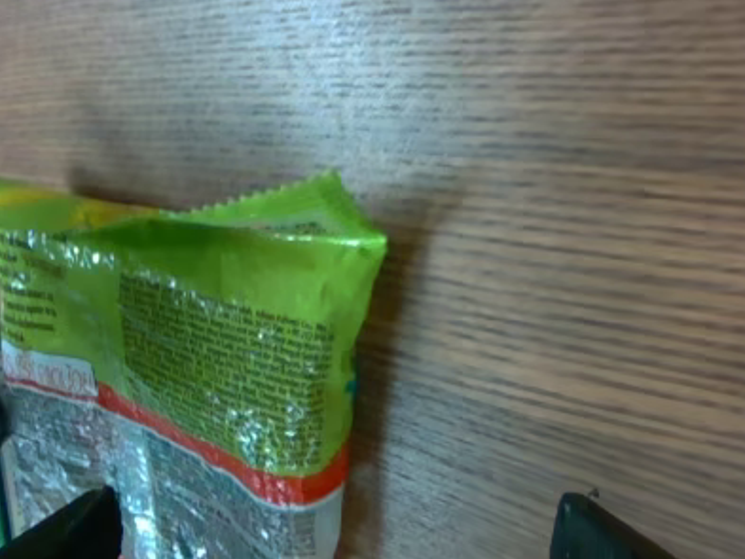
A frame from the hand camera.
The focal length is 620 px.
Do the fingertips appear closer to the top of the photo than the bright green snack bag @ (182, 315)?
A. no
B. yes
A
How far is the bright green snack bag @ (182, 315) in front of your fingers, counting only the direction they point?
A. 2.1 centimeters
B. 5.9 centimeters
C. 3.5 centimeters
B
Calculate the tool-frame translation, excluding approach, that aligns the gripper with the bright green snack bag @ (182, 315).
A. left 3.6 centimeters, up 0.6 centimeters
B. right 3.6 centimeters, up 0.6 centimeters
A
